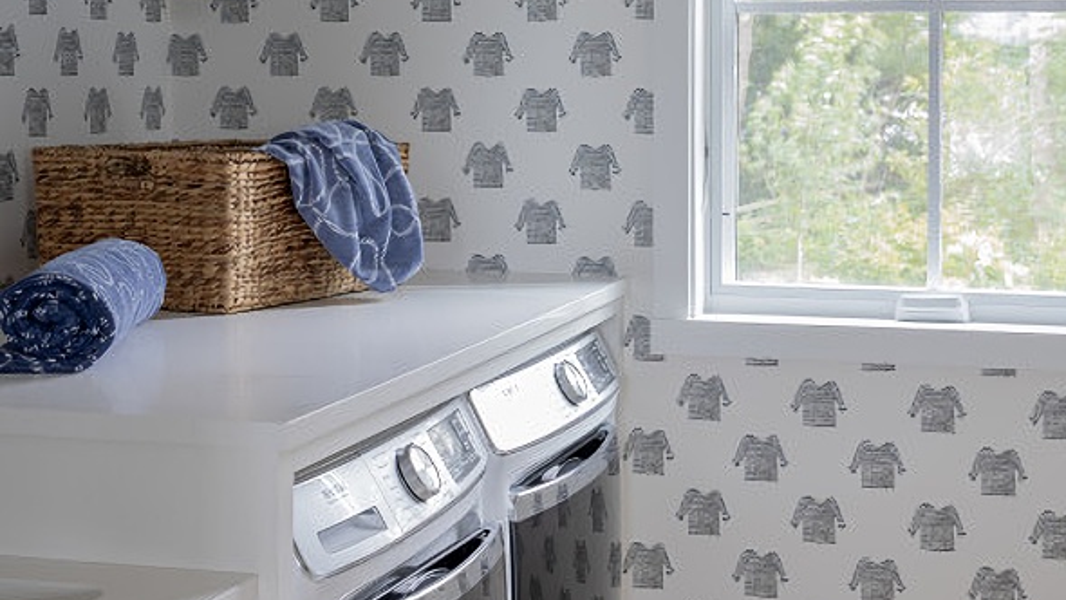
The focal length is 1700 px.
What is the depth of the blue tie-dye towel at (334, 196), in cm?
240.0
